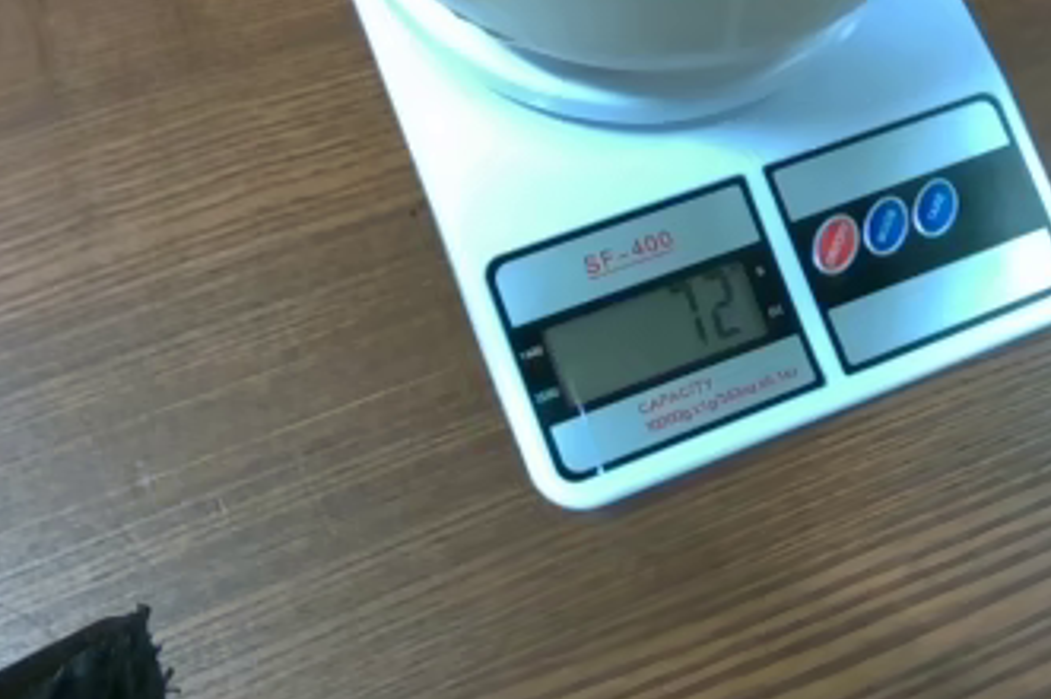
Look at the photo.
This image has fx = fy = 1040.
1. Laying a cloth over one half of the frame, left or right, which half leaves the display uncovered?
left
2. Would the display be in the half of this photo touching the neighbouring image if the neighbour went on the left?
no
